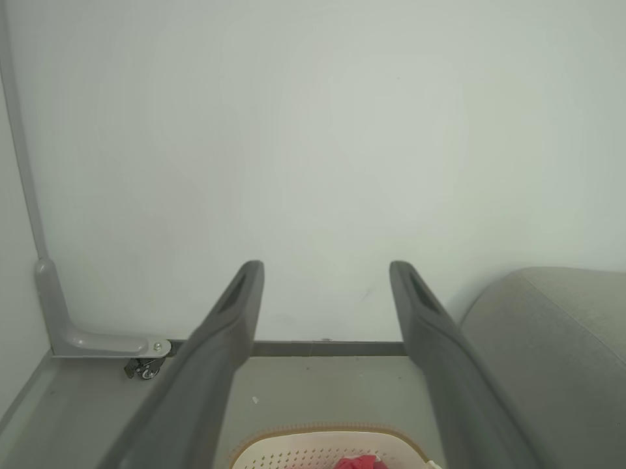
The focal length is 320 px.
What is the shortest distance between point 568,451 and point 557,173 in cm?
50.1

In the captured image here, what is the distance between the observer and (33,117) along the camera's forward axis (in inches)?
17.57

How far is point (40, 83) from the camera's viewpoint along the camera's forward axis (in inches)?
16.89

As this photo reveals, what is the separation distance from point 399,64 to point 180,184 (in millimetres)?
398

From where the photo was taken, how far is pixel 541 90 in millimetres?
523

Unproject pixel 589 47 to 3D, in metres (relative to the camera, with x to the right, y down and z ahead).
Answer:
(0.481, -0.326, 0.494)

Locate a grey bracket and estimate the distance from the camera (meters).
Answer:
(85, 339), 0.590 meters

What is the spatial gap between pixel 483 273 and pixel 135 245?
0.721 metres

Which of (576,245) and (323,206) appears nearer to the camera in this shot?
(323,206)

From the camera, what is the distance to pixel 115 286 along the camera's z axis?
59.8 cm

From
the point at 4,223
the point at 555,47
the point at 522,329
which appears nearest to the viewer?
the point at 4,223

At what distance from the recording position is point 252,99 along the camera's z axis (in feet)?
1.572

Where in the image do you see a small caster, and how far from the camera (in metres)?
(143,370), 0.622 metres

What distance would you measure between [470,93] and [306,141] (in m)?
0.290

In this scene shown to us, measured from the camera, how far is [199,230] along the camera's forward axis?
571 mm

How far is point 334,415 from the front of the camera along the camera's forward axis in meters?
0.639

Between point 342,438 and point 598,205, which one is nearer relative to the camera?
point 342,438

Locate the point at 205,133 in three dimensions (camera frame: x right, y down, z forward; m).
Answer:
(-0.164, -0.155, 0.494)

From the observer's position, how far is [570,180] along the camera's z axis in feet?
2.044
